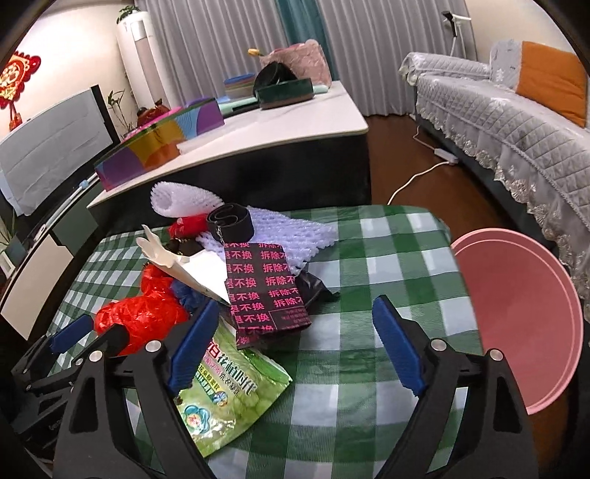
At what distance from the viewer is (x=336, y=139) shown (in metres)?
0.218

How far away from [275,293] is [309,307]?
0.045 meters

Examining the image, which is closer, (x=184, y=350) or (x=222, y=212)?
(x=184, y=350)

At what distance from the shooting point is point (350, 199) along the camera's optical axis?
0.269 metres

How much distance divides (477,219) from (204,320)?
0.853 meters

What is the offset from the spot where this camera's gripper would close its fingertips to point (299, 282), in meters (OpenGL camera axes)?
(0.003, 0.002, -0.057)

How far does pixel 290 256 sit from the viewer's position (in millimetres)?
188

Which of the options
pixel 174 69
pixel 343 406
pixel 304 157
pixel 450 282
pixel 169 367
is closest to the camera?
pixel 169 367

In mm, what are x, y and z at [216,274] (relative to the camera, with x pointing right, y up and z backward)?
(-72, -30, -198)

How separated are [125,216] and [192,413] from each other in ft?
1.289

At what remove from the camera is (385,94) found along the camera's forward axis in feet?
5.192

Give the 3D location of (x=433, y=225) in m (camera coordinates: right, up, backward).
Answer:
(0.157, 0.018, -0.220)

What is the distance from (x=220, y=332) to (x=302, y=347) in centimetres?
6.9

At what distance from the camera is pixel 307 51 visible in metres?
0.552

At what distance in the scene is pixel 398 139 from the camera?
4.082ft

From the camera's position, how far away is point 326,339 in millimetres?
164

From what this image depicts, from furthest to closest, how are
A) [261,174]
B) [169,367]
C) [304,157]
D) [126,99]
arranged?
[126,99] → [261,174] → [304,157] → [169,367]

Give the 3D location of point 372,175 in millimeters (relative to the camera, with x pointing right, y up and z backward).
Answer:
(352, 300, -948)

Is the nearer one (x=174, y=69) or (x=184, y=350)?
(x=184, y=350)

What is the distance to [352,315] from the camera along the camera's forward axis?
17.3 centimetres

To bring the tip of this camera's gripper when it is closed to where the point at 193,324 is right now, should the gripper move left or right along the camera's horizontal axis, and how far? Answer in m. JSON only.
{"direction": "left", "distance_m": 0.044}

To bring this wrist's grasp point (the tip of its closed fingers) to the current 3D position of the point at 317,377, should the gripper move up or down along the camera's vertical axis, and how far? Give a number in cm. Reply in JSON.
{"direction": "down", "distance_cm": 6.2}

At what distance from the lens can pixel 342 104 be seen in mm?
348

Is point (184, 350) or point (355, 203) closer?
point (184, 350)

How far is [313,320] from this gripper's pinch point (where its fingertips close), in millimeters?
59

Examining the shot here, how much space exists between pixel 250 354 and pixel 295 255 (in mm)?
88

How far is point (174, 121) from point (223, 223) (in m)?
0.255
